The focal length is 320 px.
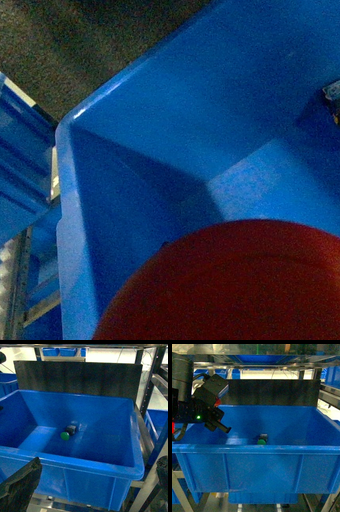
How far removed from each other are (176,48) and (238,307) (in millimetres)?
231

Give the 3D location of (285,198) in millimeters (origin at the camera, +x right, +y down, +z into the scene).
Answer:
(113, 28, 303)

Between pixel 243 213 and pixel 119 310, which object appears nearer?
pixel 119 310

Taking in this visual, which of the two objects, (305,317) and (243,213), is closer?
(305,317)

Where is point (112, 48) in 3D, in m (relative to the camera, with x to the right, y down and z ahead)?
(-0.045, -0.098, 0.262)

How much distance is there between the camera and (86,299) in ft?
0.49

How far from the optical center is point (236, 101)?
0.30 m

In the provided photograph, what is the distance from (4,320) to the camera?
1.603 feet

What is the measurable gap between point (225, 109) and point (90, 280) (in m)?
0.21

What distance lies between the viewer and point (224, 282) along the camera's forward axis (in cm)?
6.4

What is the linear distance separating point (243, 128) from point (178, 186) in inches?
3.67

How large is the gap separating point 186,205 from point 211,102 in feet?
0.40

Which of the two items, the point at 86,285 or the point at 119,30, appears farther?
the point at 119,30

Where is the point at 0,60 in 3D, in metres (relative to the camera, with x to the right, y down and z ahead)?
(-0.125, -0.081, 0.247)

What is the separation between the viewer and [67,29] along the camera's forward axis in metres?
0.24

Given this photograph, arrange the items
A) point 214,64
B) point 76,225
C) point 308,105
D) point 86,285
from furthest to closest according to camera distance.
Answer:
point 308,105, point 214,64, point 76,225, point 86,285

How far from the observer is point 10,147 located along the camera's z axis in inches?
23.10

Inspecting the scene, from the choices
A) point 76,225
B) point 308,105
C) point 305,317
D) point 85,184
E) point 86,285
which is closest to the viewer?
point 305,317

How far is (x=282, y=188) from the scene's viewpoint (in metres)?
0.31

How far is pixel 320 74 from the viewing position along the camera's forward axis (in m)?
0.31

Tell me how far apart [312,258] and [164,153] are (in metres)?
0.26

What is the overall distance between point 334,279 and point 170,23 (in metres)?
0.25

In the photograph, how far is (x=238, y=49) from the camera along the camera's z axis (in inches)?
10.64
